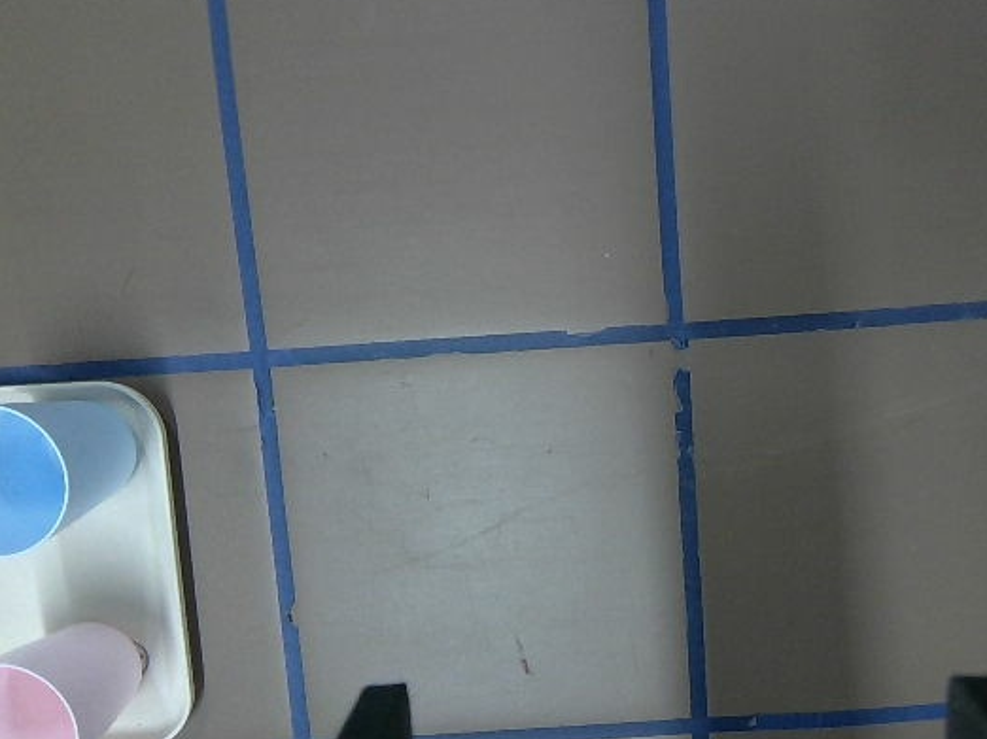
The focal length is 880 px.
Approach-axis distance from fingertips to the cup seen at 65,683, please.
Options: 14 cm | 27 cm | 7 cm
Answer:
27 cm
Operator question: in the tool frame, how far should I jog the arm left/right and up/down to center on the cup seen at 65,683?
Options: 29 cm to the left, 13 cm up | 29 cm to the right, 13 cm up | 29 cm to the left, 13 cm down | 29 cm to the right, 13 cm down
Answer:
29 cm to the left, 13 cm down
